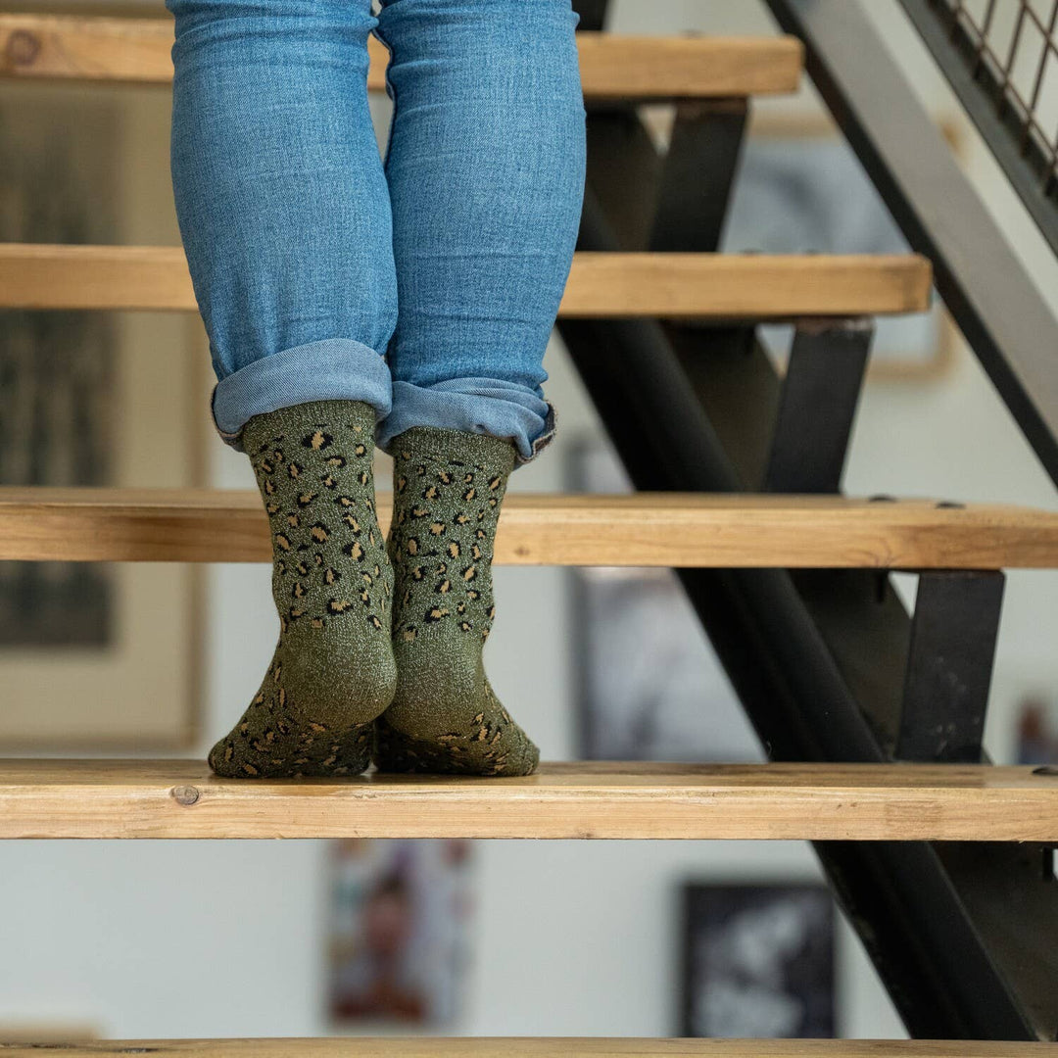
[request] Roughly how far is the black metal bracket at (949, 665) from the leopard print sock at (317, 598) in the actual scene, in m? Answer in a sentence.
[reply] The distance separating the black metal bracket at (949, 665) and the leopard print sock at (317, 598) is roughly 0.58 m.
[request] is the pair of socks at (374, 604) behind the black metal bracket at (949, 665) depth-wise
Yes or no?
[reply] no
[request] Need depth of the rolled jeans cuff at (302, 383) from the camera. Give it in m. Answer in a sentence.
[reply] The range from the camera to the rolled jeans cuff at (302, 383) is 1.35 m.
